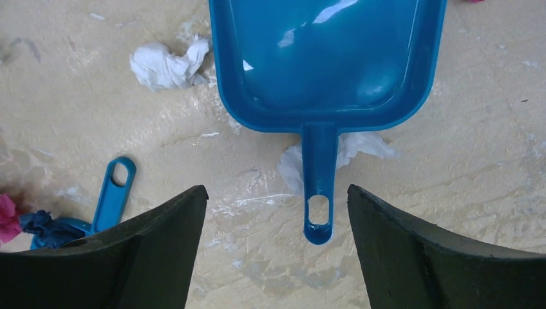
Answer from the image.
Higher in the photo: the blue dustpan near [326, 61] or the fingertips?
The blue dustpan near [326, 61].
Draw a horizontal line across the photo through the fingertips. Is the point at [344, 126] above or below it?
Above.
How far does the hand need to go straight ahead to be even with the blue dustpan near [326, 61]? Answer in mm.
Around 72 mm.
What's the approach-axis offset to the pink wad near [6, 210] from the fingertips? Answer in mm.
Around 33 mm.
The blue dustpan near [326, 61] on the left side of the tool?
No.
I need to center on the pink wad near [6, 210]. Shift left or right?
Left.
